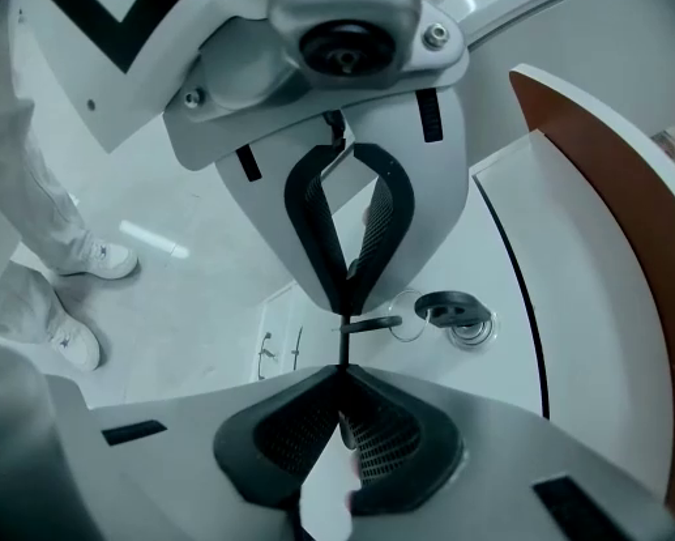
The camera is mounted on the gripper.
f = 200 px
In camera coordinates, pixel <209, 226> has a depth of 0.57 metres.
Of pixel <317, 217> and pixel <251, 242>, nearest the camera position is pixel <317, 217>.
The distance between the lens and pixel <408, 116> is 0.07 metres.
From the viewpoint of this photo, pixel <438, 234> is 0.10 metres away.
